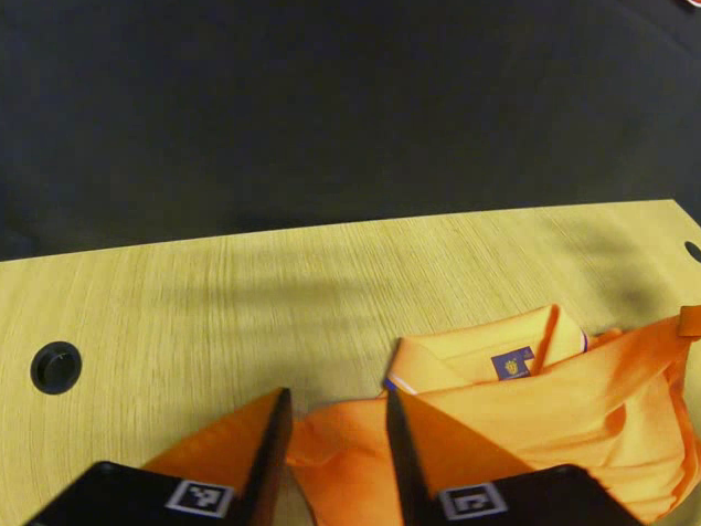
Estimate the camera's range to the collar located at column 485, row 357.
26.6 centimeters
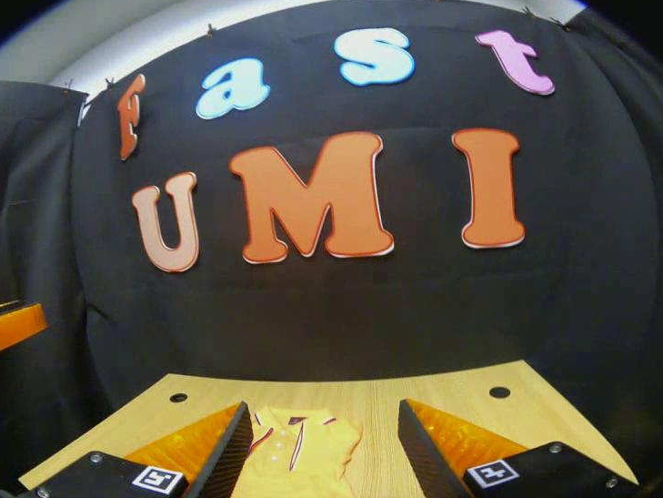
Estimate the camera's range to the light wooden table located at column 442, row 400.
51.7 centimeters
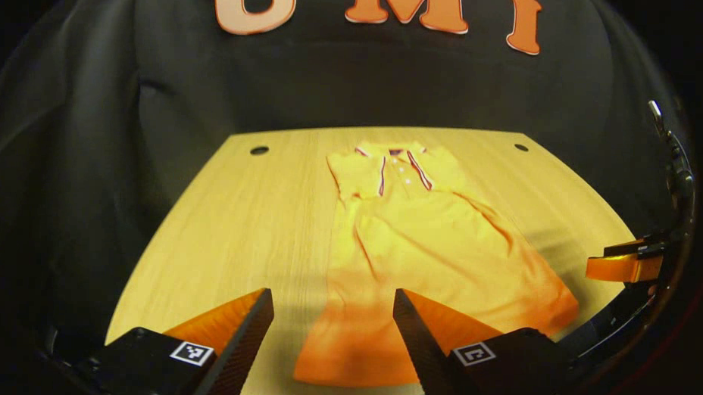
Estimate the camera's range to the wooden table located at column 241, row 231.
34.9 centimeters
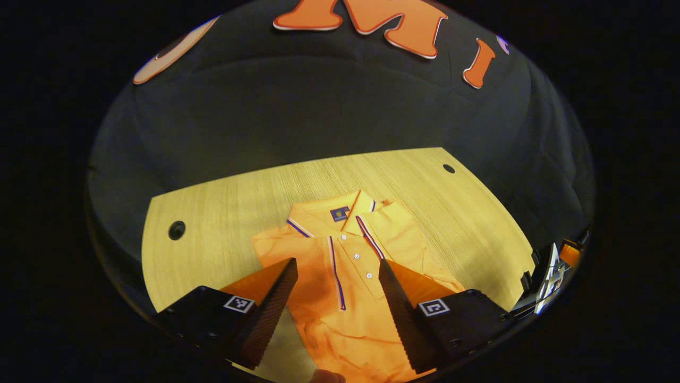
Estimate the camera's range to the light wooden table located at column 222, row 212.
31.5 centimeters
